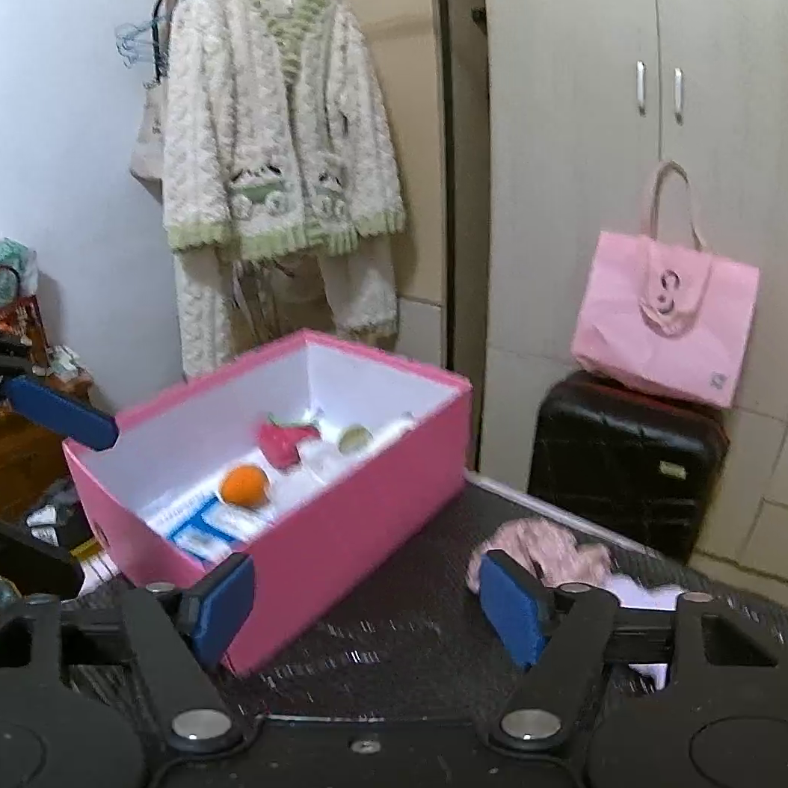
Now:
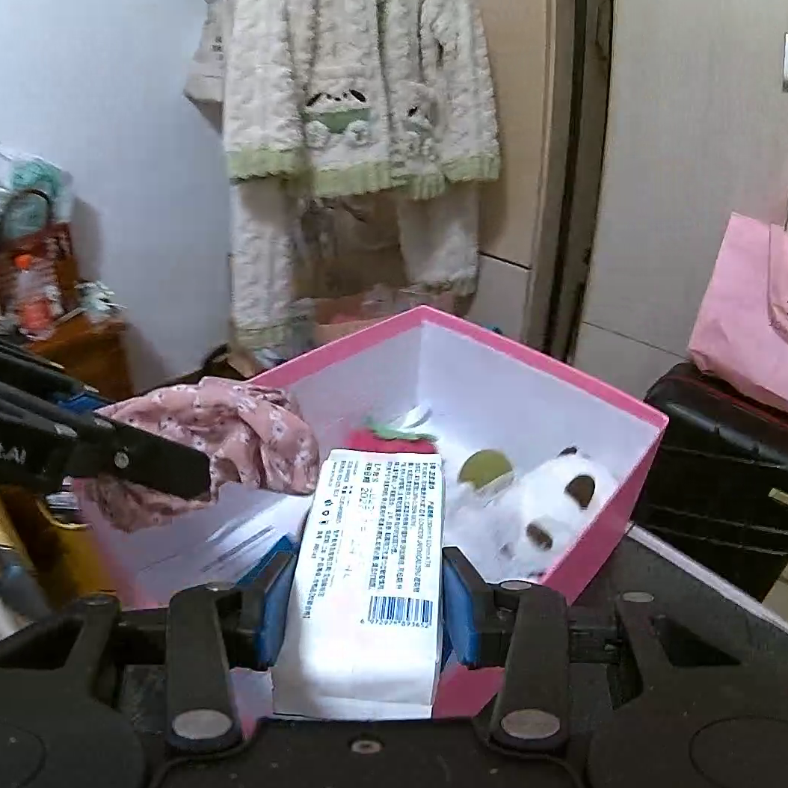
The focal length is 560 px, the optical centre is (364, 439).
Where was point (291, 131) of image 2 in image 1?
[219, 207]
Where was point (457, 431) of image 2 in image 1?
[341, 420]
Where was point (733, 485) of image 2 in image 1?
[626, 466]
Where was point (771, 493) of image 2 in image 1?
[662, 467]
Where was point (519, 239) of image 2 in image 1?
[430, 281]
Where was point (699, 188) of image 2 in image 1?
[574, 214]
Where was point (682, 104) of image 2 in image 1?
[552, 142]
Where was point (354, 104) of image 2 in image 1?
[272, 178]
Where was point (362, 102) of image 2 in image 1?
[279, 175]
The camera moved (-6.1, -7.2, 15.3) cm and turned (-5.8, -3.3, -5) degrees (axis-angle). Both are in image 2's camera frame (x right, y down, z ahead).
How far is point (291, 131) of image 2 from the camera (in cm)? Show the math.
In image 1: (219, 207)
Lens distortion: too large to triangulate
Depth by eye ≈ 79.6 cm
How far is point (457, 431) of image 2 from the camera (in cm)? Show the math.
In image 1: (341, 420)
Lens distortion: small
Corrected for the turn = (341, 420) rotated by (5.8, 3.3, 5) degrees = (377, 362)
Shift in x = 377 - 457 = -80 px
Pixels from centre = 377 - 364 = 13 px
Depth = (focal length * move right - pixels from centre * move ahead) / shift = (560 * (-6.1) - 13 * 15.3) / (-80) = (-3416 - 198.9) / (-80) = -3614.9 / (-80) = 45.2 cm
